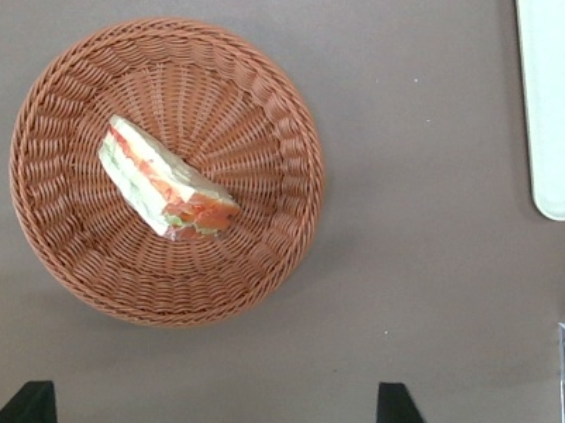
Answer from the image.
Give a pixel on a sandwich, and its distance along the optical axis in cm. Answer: (168, 182), 45.4 centimetres
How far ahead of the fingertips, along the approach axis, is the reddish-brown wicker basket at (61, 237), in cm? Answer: roughly 37.9 centimetres
